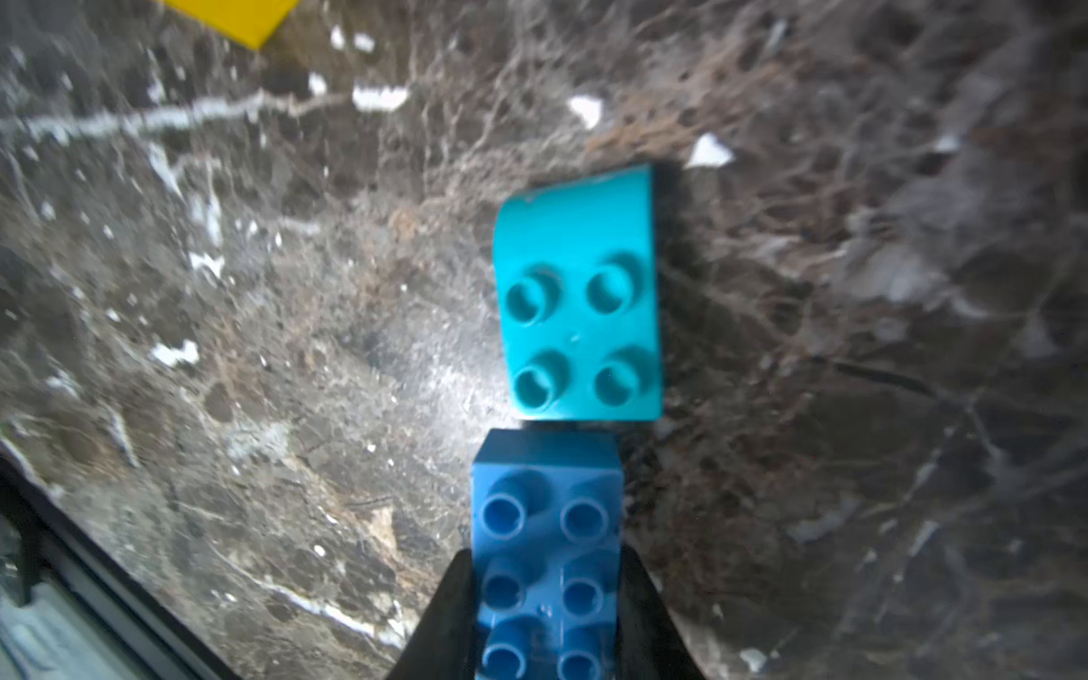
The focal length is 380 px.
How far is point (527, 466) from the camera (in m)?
0.082
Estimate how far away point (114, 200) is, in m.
0.152
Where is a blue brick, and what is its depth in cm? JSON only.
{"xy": [545, 477], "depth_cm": 8.1}
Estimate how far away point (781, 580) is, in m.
0.089
